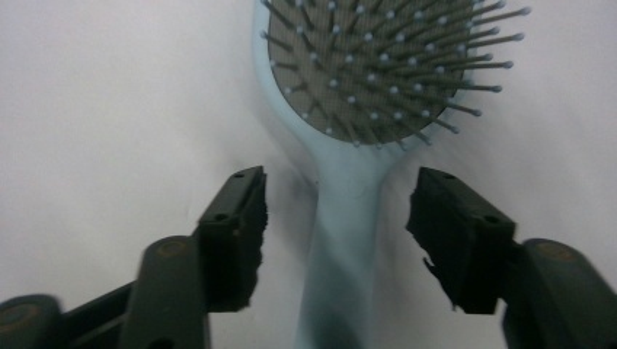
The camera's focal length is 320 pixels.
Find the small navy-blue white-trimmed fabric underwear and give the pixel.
I don't see any small navy-blue white-trimmed fabric underwear in this image.

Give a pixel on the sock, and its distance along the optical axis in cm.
I don't see the sock anywhere in the frame.

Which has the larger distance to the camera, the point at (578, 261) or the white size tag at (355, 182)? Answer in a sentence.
This image doesn't seem to have a white size tag in it.

